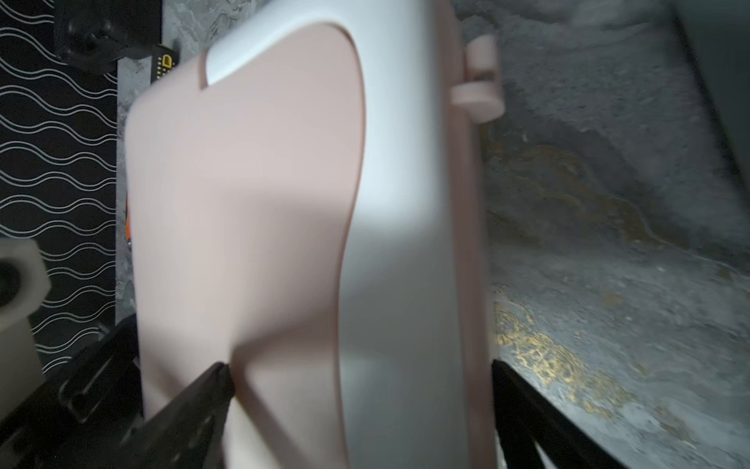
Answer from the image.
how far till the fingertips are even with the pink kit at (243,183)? 16mm.
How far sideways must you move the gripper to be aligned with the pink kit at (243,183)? 38mm to the left.
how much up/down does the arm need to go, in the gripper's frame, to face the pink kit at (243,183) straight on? 63mm up.
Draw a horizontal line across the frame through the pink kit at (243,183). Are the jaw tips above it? No.
